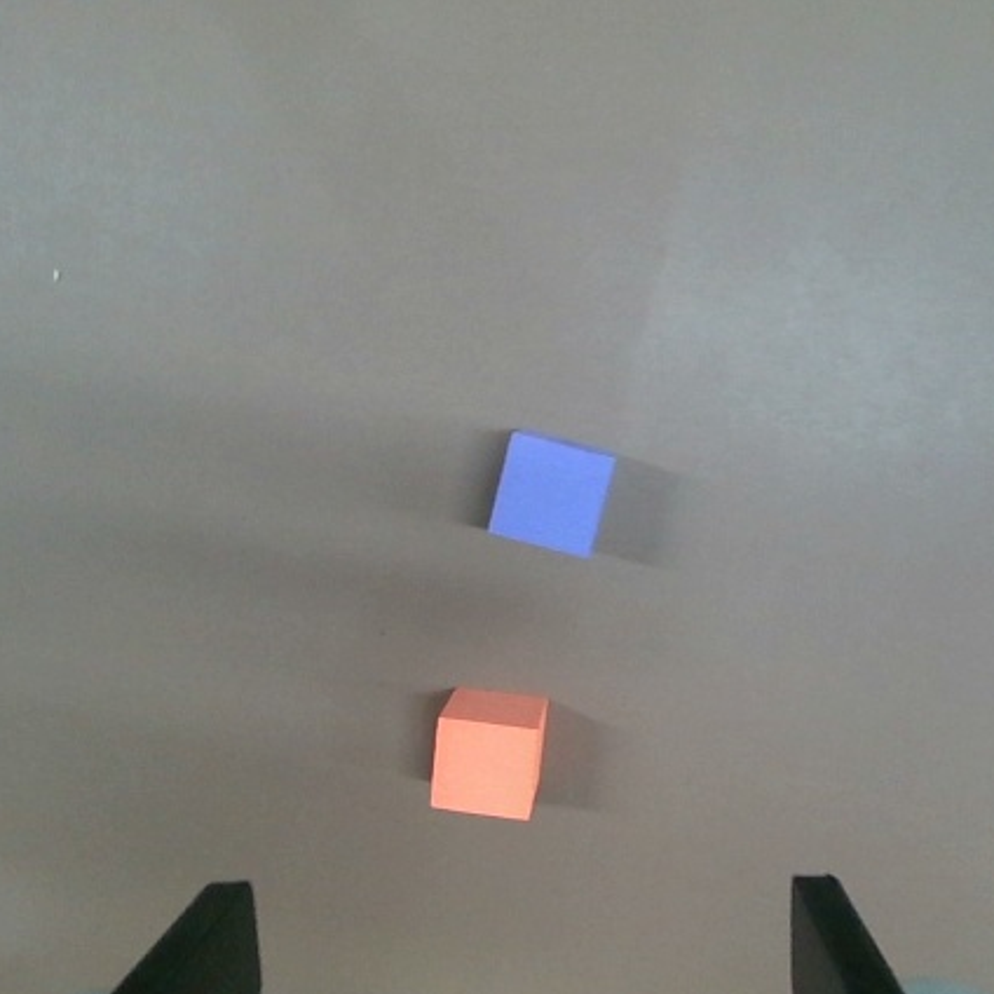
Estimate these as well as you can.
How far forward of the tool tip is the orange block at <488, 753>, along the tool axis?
15.1 in
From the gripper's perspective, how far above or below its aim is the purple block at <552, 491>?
2.3 in up
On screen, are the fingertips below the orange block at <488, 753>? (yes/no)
yes
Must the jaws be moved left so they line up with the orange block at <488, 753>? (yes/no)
yes
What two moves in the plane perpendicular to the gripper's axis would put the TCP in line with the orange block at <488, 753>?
1.8 in left / 4.0 in down
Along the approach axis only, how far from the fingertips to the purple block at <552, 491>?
14.6 in
